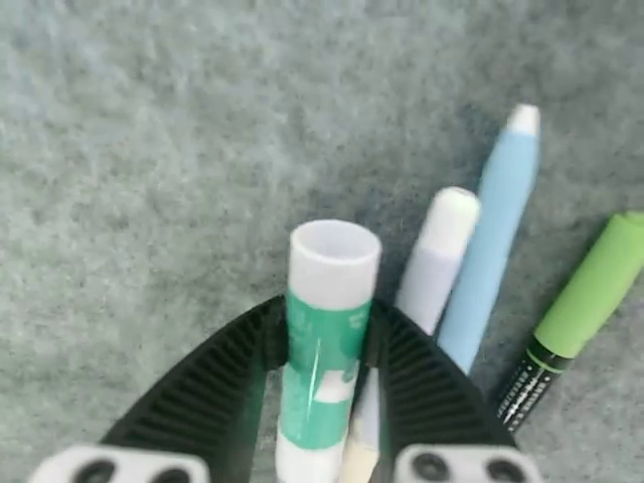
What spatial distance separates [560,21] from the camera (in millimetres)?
104

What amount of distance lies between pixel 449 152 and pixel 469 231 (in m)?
0.021

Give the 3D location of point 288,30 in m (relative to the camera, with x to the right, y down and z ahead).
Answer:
(-0.010, -0.049, 0.105)

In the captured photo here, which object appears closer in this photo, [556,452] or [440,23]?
[440,23]

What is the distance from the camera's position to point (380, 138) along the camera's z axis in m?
0.114

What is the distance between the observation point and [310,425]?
0.404ft

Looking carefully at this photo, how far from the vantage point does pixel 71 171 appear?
0.118 m

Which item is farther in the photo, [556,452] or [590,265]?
[556,452]

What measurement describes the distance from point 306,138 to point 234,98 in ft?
0.065

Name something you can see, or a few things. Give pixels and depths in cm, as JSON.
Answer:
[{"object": "green marker", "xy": [578, 302], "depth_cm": 12.1}, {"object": "blue pen", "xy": [493, 230], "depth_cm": 11.4}, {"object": "pale pen", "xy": [433, 252], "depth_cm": 11.4}, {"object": "green-and-white glue stick", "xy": [332, 262], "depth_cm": 10.1}]

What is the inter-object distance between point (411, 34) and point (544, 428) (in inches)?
5.01

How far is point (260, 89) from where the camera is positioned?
4.34 inches

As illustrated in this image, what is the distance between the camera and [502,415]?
0.139m

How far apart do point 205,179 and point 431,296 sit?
0.066 metres

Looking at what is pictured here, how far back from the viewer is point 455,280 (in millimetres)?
121

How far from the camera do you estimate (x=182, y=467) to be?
0.071m

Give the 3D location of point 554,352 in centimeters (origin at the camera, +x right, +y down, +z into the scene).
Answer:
(6.2, 3.1, 12.7)

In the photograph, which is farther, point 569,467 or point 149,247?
point 569,467
